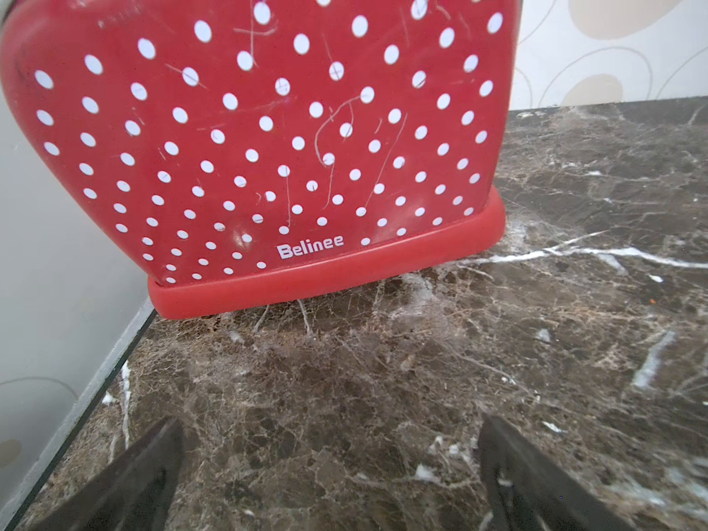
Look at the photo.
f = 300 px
[INFO] distance camera to the red dotted toaster at x=259, y=137: 137 millimeters.
[INFO] distance camera to point x=269, y=508: 152 millimeters.
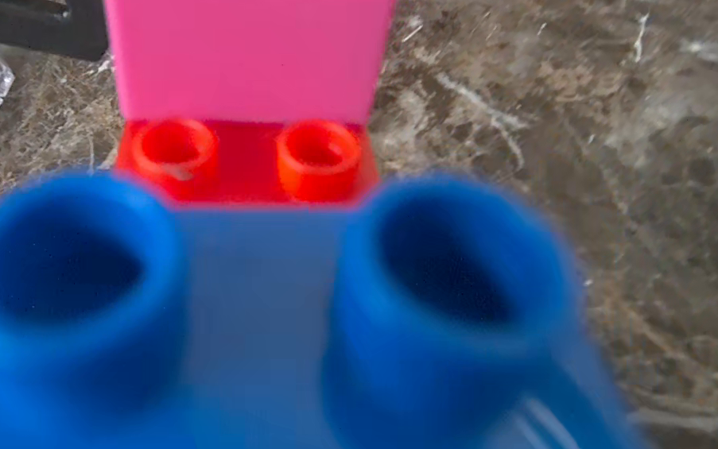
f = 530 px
[INFO] distance camera to point x=135, y=64: 58 millimeters.
[INFO] distance camera to point x=614, y=160: 216 millimeters.
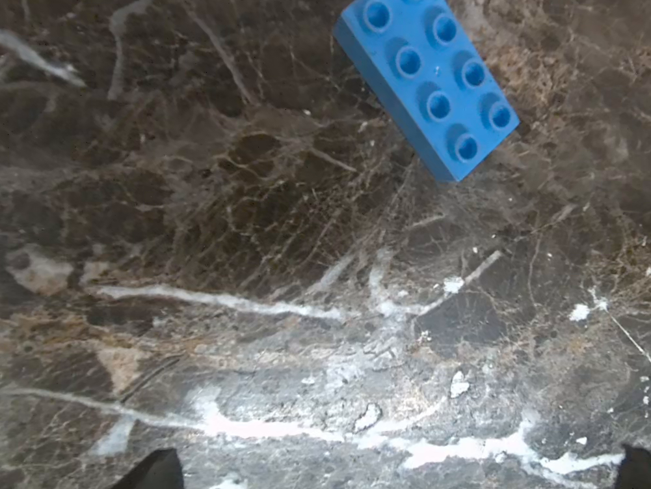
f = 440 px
[INFO] distance camera to point x=577, y=267: 176 millimeters.
[INFO] distance camera to point x=312, y=416: 168 millimeters.
